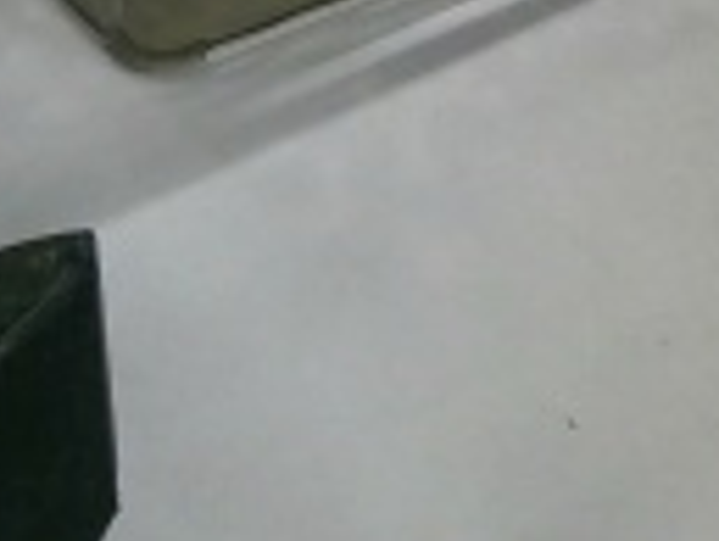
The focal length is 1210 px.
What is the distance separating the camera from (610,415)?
0.183 metres

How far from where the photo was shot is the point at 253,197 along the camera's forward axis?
204 millimetres

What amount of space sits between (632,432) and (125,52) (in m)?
0.112

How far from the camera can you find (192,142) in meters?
0.211

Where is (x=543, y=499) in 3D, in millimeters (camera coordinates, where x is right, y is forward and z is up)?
(26, 172, -32)

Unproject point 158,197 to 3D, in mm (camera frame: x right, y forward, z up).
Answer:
(-32, 202, 12)

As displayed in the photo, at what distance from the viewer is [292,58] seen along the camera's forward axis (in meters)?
0.230

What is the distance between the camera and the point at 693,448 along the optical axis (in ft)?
0.592

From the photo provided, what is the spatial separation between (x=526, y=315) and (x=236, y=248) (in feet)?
0.156

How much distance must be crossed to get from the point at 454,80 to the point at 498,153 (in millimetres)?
21

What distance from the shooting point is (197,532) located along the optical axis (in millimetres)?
163

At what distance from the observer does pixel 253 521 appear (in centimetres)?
16.5

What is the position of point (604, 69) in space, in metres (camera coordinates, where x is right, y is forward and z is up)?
(0.050, 0.240, 0.041)

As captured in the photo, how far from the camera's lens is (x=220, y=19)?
0.726ft

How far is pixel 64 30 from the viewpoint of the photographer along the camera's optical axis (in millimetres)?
227

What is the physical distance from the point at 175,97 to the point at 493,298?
0.069 m
